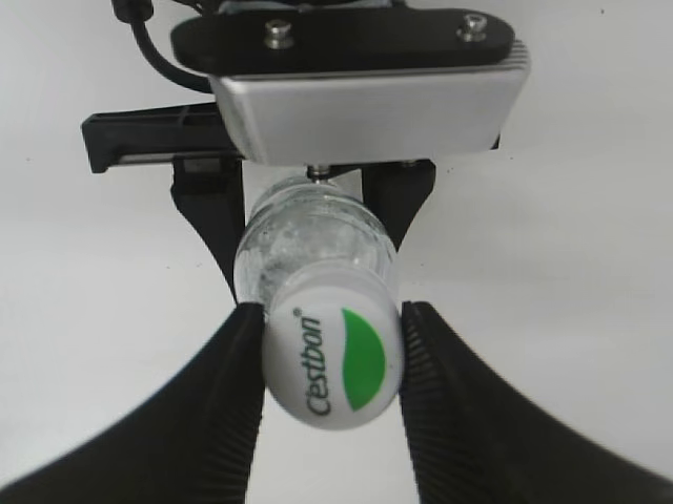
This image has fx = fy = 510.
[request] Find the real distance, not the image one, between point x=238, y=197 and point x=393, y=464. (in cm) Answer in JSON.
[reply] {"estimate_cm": 19.9}
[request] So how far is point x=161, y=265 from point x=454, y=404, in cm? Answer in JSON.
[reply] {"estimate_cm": 23.9}
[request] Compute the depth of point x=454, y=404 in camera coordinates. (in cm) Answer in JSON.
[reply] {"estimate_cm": 7.8}
